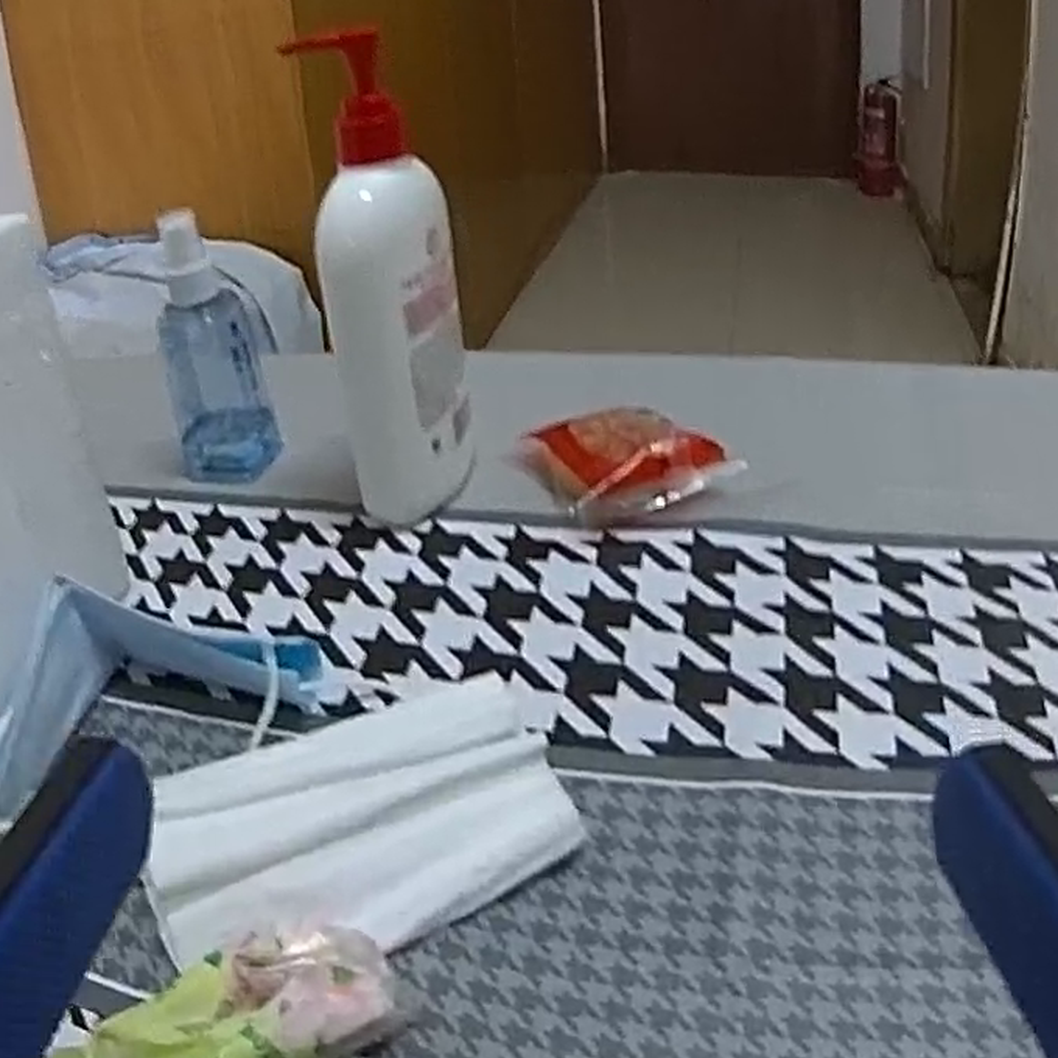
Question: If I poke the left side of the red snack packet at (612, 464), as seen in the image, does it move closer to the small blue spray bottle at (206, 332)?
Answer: no

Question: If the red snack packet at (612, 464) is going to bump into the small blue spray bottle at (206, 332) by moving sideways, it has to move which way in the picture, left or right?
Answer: left

